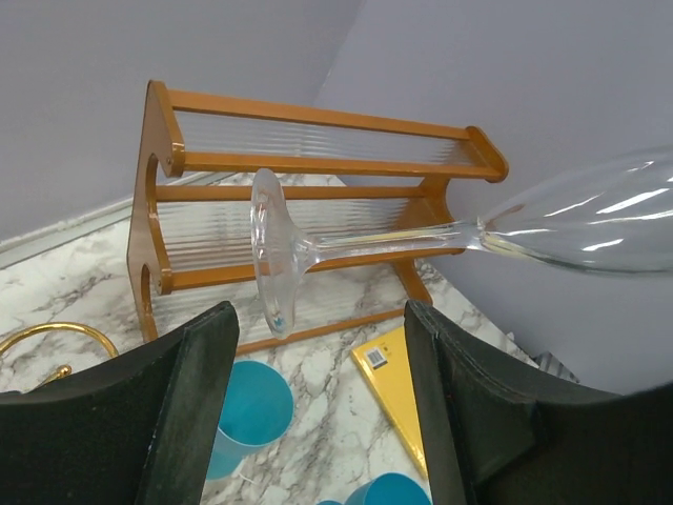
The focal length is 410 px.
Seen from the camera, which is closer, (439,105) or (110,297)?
(110,297)

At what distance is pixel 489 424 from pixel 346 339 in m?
0.63

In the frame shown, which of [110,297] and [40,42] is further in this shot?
[110,297]

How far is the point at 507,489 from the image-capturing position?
0.221 ft

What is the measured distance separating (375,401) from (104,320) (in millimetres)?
404

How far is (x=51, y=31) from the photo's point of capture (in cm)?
40.3

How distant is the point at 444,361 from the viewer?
0.10 m

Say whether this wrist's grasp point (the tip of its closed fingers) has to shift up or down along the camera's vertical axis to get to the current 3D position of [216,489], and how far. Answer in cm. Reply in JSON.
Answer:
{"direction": "down", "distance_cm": 25.2}

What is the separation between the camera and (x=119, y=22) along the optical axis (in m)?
0.45

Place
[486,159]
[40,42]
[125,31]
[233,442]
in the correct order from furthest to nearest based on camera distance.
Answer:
[486,159], [125,31], [40,42], [233,442]

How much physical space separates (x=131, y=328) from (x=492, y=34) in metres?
0.72

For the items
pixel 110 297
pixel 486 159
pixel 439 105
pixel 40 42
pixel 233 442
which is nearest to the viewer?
pixel 233 442

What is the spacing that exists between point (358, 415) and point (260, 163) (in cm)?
40.5

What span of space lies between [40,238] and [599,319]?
3.127 ft

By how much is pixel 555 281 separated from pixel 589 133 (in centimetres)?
28.6

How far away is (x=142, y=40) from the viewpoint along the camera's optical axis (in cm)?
48.6

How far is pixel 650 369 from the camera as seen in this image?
77.3 centimetres

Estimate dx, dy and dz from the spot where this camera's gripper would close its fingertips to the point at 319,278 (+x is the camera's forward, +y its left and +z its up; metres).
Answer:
(0.587, 0.031, -0.018)

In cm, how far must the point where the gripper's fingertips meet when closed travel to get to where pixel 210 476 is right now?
41.5

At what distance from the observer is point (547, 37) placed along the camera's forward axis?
639mm

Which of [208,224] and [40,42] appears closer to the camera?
[40,42]

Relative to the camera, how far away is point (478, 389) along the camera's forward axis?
0.07 m

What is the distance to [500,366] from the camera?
3.34 inches

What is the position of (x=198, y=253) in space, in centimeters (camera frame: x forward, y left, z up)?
(64.9, 22.4, 0.8)

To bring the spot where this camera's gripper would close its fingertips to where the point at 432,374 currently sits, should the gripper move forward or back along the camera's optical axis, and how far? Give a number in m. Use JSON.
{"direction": "back", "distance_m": 0.041}

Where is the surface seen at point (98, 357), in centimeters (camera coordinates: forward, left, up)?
(50.6, 30.0, -12.3)

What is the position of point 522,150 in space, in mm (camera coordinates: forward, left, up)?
(735, -326, 192)
